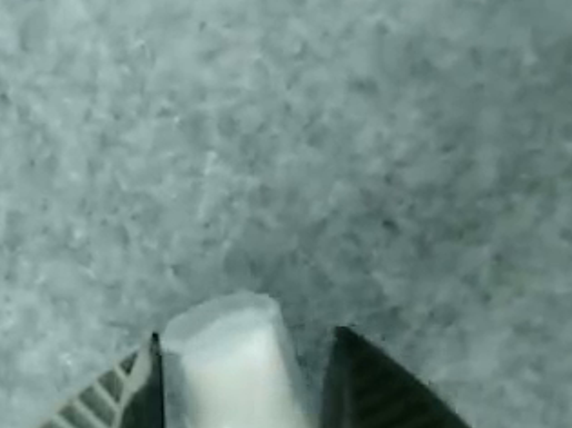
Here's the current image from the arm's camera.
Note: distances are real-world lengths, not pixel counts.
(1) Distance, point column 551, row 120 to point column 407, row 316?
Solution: approx. 3.5 cm
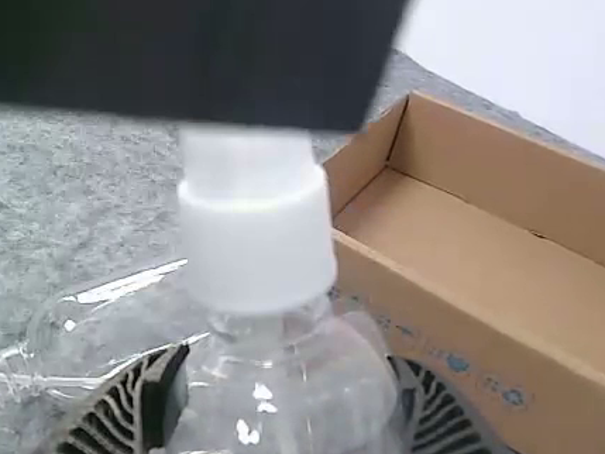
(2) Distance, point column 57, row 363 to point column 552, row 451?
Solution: approx. 19.0 cm
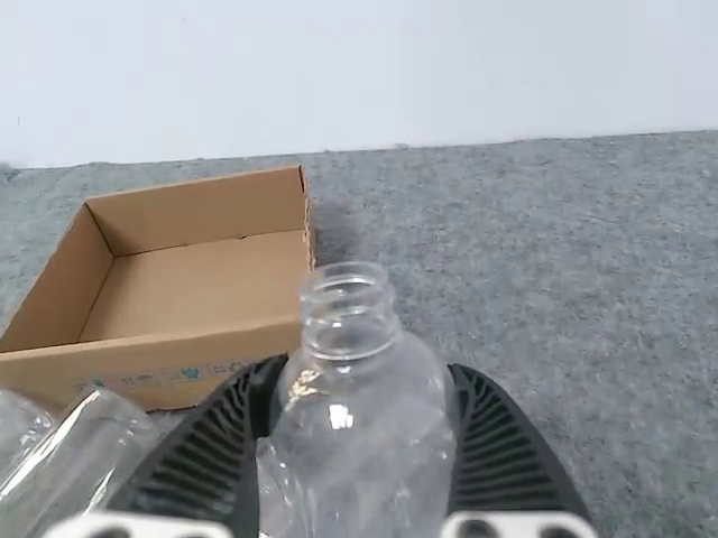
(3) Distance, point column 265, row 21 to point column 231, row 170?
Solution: approx. 13.2 cm
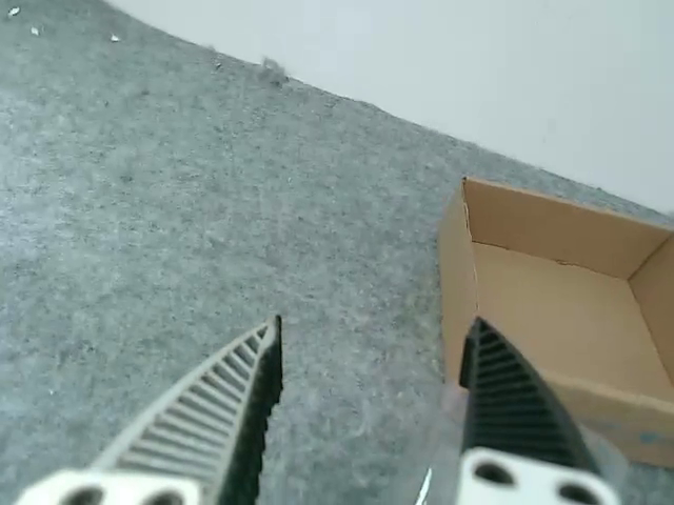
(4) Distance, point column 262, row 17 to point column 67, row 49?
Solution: approx. 18.3 cm
